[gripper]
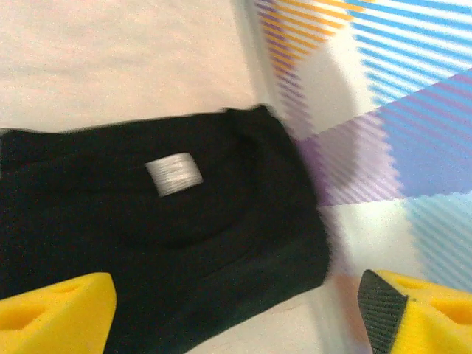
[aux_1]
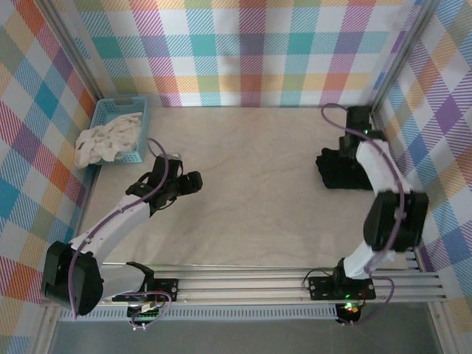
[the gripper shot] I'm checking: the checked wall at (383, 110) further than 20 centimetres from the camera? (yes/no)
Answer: Yes.
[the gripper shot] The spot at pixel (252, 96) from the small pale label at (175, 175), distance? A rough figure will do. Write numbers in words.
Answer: Thirteen centimetres.
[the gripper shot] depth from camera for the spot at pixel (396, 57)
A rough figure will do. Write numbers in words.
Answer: Twenty-four centimetres.
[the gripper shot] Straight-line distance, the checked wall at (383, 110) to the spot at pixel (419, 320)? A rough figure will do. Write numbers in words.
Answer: Twenty-four centimetres.
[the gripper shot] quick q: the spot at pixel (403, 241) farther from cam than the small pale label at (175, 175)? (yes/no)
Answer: Yes.
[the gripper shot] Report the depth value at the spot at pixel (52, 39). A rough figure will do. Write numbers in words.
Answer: Twenty-three centimetres.
